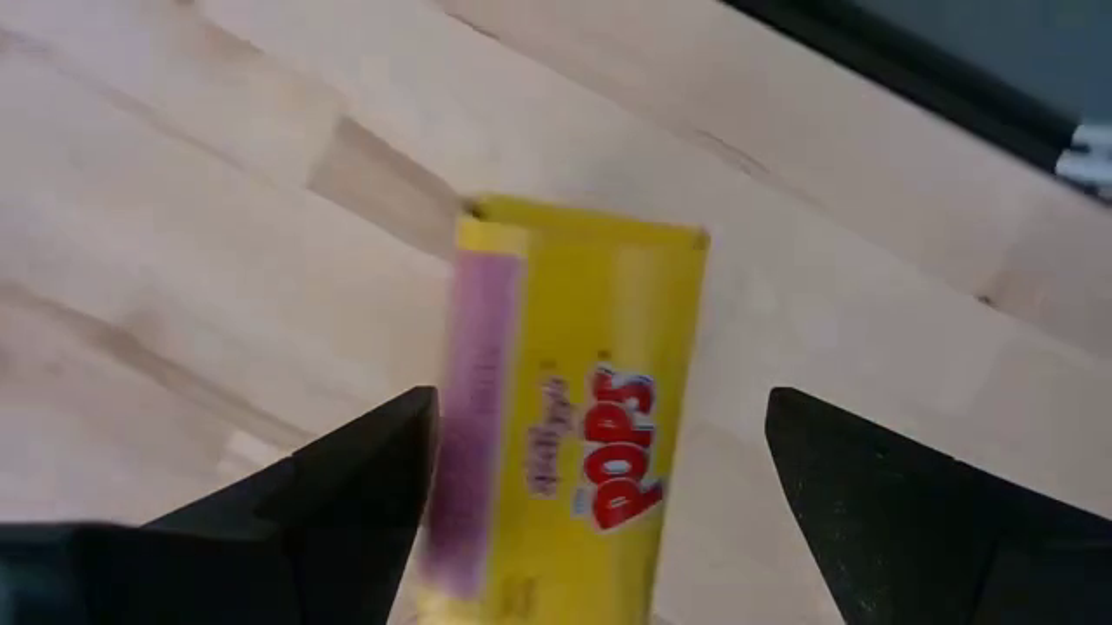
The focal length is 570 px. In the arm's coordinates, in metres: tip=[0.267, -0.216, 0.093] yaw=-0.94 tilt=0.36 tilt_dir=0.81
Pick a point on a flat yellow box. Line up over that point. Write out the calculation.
Flat yellow box: at (565, 419)
Going straight down, the gripper lands at: (611, 415)
Error right in the image ≈ -0.008 m
Error up in the image ≈ 0.005 m
Image right, in the arm's axes = (cos(yaw), sin(yaw)) = (cos(-0.94), sin(-0.94)) = (0.590, -0.808)
Image up, in the arm's axes = (-sin(yaw), cos(yaw)) = (0.808, 0.590)
Move = error right × image right + error up × image up = -0.008 × (0.590, -0.808) + 0.005 × (0.808, 0.590) = (-0.001, 0.009) m
New position = tip + move = (0.267, -0.216) + (-0.001, 0.009) = (0.266, -0.207) m
Distance to move = √((-0.001)² + 0.009²) = 0.009 m
Lined up before moving (within 0.02 m)? 0.009 < 0.02, so yes
